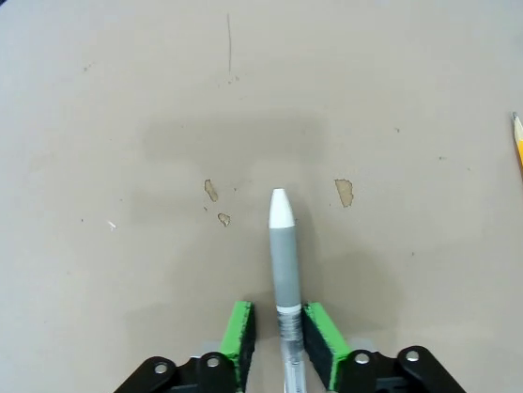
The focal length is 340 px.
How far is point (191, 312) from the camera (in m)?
0.16
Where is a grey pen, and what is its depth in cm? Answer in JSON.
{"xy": [283, 234], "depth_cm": 14.2}
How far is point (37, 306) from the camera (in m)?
0.17
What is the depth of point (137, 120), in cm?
14.5
